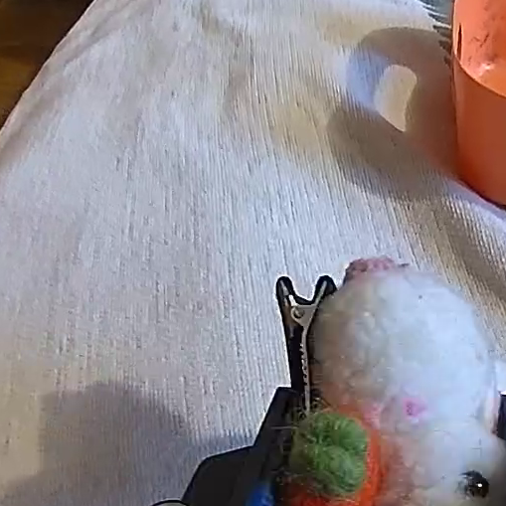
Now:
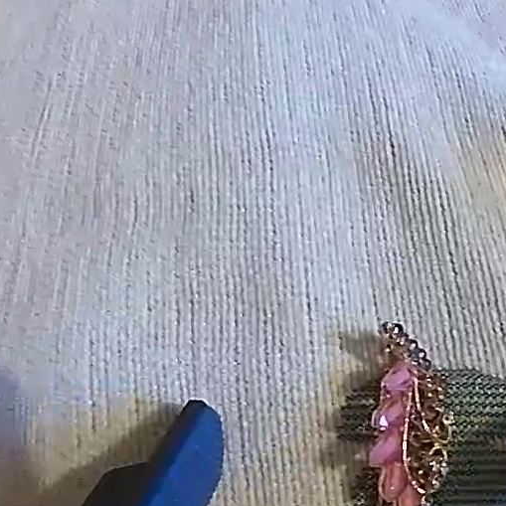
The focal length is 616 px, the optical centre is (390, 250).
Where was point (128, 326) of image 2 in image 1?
out of view
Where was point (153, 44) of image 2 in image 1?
[147, 324]
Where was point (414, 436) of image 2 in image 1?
out of view
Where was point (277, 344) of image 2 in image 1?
out of view
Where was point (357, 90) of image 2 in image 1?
hidden
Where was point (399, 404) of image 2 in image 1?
out of view
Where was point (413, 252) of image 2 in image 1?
out of view
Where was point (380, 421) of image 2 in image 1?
out of view
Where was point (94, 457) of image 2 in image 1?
out of view
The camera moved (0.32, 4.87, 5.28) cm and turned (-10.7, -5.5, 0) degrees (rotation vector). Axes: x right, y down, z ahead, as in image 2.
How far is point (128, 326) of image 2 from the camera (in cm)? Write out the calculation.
Same point in image 1: out of view, so can't triangulate
Depth ~ 12.6 cm
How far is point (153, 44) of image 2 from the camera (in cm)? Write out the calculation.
Same point in image 1: (147, 324)
Lens distortion: too large to triangulate
Depth ~ 16.9 cm
